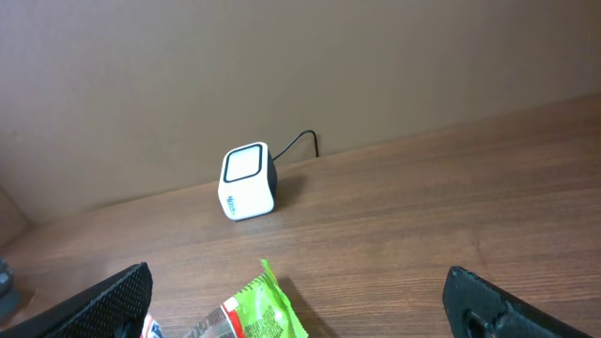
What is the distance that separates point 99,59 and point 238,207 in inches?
17.26

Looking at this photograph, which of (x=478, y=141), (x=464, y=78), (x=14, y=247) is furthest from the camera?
(x=14, y=247)

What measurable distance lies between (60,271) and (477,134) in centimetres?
78.8

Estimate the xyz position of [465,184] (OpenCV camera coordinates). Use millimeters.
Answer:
(223, 22, 402)

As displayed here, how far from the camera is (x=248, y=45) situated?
555 millimetres

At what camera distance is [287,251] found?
0.403 meters

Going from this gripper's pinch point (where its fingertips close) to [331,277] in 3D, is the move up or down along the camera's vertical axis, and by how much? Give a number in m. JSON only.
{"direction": "down", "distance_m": 0.087}

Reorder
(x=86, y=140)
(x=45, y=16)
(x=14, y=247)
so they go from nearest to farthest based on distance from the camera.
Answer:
(x=45, y=16)
(x=86, y=140)
(x=14, y=247)

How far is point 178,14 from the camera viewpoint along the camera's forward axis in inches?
21.66

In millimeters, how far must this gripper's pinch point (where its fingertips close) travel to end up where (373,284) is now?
246

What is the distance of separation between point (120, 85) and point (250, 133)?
0.959 feet

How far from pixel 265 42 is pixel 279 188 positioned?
266 mm

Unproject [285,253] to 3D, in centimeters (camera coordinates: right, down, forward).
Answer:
(-1.5, 11.2, 40.0)

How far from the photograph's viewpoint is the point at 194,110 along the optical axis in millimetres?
637

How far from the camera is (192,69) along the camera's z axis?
23.39 inches

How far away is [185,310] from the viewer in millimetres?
368

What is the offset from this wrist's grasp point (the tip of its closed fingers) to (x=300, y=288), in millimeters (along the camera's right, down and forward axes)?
(3, 99, 243)

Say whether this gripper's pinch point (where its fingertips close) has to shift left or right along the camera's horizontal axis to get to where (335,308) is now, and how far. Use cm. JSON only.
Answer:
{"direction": "right", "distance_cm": 3.8}

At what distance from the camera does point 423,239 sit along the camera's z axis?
34.1 centimetres

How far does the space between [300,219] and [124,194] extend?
56.2 centimetres

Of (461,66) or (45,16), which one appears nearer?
(461,66)

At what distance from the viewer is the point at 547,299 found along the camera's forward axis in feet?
0.796

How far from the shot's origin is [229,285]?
38.0cm

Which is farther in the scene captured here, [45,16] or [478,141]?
[45,16]

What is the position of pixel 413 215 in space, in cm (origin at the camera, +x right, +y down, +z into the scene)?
(14.6, 6.0, 38.4)

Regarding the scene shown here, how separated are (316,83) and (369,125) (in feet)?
0.427

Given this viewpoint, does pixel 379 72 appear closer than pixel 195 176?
Yes
